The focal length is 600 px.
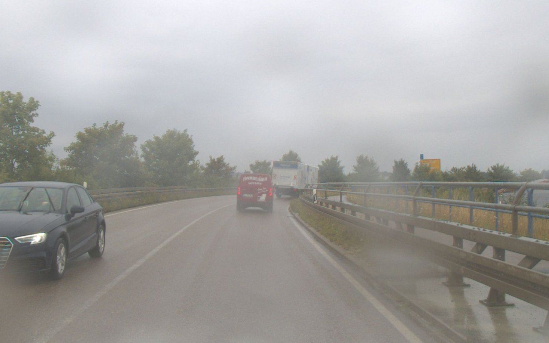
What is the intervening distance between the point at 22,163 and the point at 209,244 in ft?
59.0

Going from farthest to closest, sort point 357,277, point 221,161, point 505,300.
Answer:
point 221,161
point 357,277
point 505,300

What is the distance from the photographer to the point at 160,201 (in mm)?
37035

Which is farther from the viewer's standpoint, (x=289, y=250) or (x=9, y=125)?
(x=9, y=125)

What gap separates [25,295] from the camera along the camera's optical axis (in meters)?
7.97

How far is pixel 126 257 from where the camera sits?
12192 mm

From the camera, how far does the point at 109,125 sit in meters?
41.7

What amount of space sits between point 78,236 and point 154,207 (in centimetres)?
2522

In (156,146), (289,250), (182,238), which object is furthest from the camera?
(156,146)

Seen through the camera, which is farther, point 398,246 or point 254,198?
point 254,198

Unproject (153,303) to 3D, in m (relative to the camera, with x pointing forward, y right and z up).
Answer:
(7.61, -1.54, -1.61)

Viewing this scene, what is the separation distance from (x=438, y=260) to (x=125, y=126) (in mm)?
36386

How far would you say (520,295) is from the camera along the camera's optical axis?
19.9ft

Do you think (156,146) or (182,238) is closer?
(182,238)

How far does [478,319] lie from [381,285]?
2.72 meters

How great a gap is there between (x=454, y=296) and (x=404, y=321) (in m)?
1.31

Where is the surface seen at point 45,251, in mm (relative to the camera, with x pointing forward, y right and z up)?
(9043, -3496, -1159)

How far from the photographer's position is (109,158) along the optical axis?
134 feet

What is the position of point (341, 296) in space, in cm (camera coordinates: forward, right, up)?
(831, 91, -163)

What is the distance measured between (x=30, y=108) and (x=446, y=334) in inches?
1037

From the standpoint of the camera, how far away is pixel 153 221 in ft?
76.3

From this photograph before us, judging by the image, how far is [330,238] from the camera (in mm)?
16407

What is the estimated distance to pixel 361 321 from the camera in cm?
687
